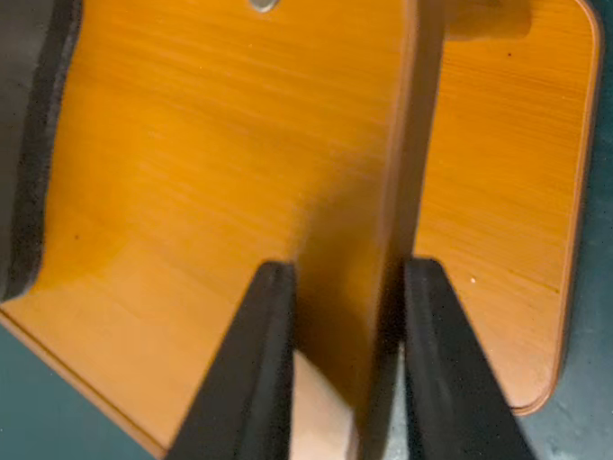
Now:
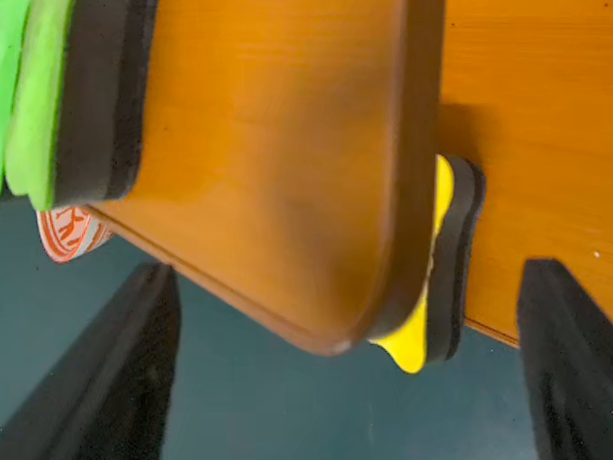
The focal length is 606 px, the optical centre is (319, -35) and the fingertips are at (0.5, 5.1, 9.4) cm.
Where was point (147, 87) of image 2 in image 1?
[49, 181]
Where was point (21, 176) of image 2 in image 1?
out of view
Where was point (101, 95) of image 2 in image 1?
out of view
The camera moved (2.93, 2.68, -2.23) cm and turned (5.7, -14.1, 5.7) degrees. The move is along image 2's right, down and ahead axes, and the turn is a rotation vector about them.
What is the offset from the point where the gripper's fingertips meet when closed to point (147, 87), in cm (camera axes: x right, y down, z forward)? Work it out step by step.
In image 1: (49, 181)
Lens distortion: small
With the camera's turn undone = (49, 181) rotated by (-5.7, 14.1, -5.7) degrees = (230, 252)
Disparity in y = 252 − 87 = 165 px
Pixels from centre = 252 − (-35) = 287 px
Depth = (focal length × move down − pixels from centre × move ahead) / disparity = (606 × 2.68 − 287 × (-2.23)) / 165 = (1624.08 − (-640.01)) / 165 = 2264.09 / 165 = 13.7 cm
Right of the camera ≈ -3.9 cm
Down from the camera ≈ 2.6 cm
From the fingertips = (right, down, depth) − fingertips = (-3.9, 2.6, 13.7) − (0.5, 5.1, 9.4) = (-4.4, -2.5, 4.3) cm
Would closing now pinch that exact spot? no
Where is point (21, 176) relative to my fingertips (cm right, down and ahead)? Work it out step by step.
In image 1: out of view, so can't triangulate
Estimated depth ≈ 14.0 cm
Right of the camera ≈ -6.9 cm
Down from the camera ≈ 4.6 cm
From the fingertips = (right, down, depth) − fingertips = (-6.9, 4.6, 14.0) − (0.5, 5.1, 9.4) = (-7.4, -0.5, 4.6) cm
Would closing now pinch that exact spot? no
